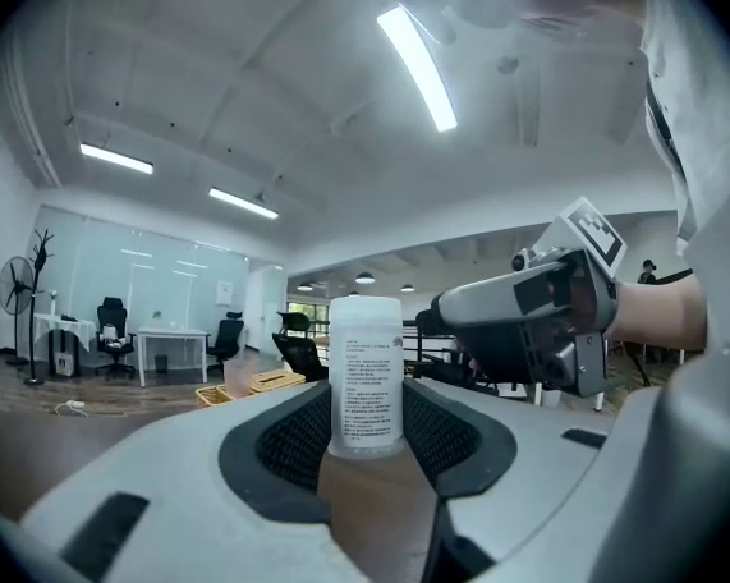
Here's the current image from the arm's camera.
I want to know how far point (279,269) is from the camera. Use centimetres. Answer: Somewhere near 465.1 centimetres.
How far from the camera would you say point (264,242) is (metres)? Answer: Point (264,242) sits about 4.211 metres away.
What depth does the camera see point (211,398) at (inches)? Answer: Maybe 15.0 inches.
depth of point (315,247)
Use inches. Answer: I'd estimate 168.8 inches.
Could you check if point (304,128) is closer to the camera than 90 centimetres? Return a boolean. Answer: false
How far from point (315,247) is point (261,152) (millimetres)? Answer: Estimated: 2238 millimetres.
